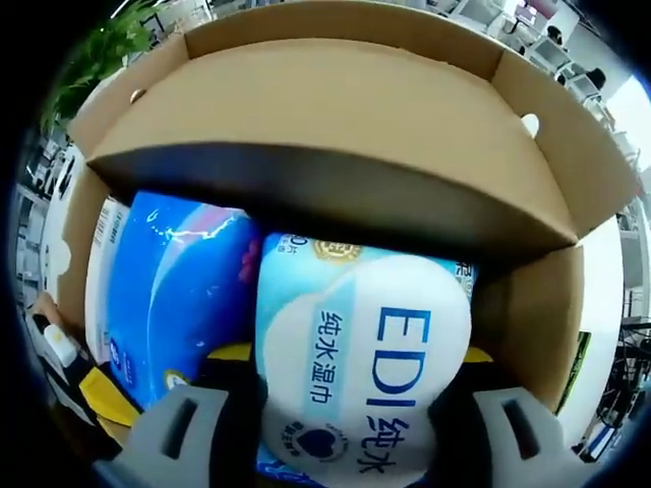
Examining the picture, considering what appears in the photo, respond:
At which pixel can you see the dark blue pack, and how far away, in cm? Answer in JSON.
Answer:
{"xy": [168, 279], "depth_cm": 7.0}

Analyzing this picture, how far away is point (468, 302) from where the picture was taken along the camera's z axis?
71 mm

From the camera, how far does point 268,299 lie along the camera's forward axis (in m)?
0.08

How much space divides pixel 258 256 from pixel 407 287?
0.208 ft

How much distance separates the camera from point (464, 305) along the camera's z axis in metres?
0.07

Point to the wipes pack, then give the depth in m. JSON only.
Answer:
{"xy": [360, 356], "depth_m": 0.068}

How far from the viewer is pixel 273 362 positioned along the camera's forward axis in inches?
2.76

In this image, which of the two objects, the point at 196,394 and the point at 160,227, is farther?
the point at 160,227

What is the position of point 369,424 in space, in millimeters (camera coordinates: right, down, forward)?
(12, 68, 63)

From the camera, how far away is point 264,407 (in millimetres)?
66

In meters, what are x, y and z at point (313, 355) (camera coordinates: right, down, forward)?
(-0.009, 0.037, 0.069)

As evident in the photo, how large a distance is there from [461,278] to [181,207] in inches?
5.13

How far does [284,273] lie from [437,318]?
60 millimetres

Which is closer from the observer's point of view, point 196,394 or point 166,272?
point 196,394

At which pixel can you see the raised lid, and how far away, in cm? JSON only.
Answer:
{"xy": [326, 111], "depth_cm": 5.2}

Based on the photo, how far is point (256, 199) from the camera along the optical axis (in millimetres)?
80

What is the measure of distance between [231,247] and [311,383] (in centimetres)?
6.2

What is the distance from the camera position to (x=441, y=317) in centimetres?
7.0

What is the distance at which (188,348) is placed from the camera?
2.69 inches
